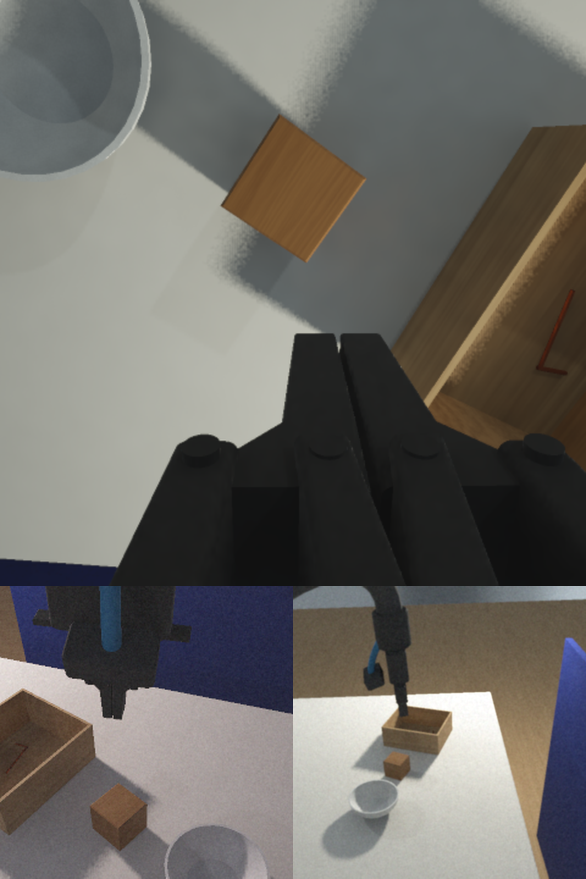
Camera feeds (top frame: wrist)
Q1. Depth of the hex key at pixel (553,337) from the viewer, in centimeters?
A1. 27.4 centimeters.

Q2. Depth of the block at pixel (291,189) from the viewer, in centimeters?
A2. 20.1 centimeters.

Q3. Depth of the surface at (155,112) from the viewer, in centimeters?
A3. 23.3 centimeters.

